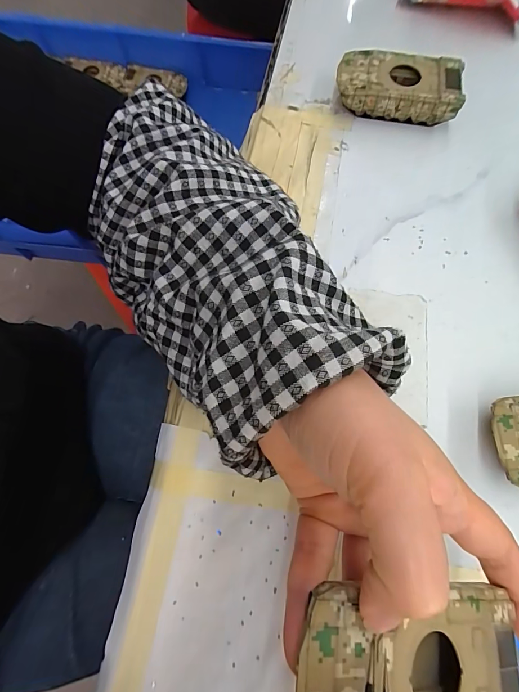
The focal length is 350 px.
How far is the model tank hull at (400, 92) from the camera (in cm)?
28.1
